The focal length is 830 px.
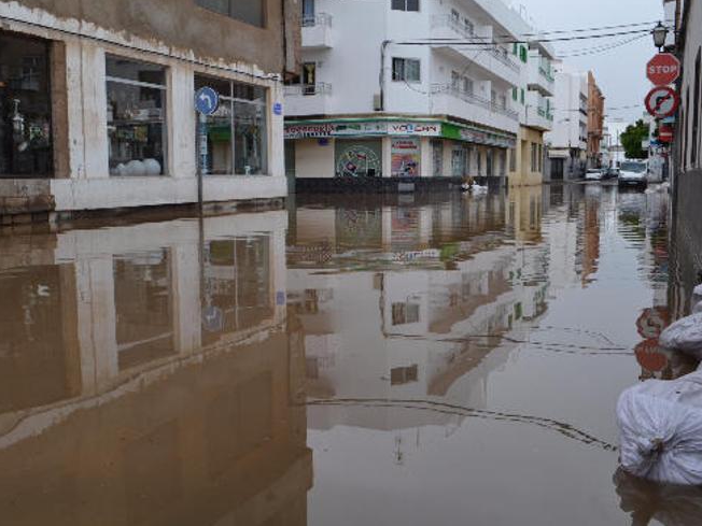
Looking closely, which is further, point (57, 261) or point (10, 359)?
point (57, 261)

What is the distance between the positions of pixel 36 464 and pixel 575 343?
3.93 meters

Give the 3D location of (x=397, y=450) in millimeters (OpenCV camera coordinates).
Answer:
(214, 860, 3820)

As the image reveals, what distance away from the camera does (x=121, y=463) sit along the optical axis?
11.6 ft

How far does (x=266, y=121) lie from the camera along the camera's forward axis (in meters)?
24.9

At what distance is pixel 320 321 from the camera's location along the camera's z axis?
22.3ft

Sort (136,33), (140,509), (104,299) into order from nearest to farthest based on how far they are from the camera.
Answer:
(140,509)
(104,299)
(136,33)

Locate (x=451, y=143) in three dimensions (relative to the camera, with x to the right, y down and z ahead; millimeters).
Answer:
(5587, -6642, 46291)

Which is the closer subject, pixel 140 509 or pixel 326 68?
pixel 140 509

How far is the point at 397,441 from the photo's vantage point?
3.94m

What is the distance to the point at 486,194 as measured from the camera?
141 feet

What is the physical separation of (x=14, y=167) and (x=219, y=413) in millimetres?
13441

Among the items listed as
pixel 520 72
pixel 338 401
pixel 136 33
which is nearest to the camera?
pixel 338 401

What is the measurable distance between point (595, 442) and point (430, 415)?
0.84 m

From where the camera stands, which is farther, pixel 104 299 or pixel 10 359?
pixel 104 299

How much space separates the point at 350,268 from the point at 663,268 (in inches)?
158

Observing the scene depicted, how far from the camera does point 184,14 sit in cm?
2021

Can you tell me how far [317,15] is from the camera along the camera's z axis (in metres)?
40.5

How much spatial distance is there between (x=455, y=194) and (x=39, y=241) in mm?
30576

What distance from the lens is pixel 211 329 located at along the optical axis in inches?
247

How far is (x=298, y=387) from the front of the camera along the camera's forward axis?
15.8 feet

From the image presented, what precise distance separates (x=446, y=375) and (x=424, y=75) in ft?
124

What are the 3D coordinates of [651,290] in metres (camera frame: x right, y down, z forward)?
(3.11, 0.29, 8.68)
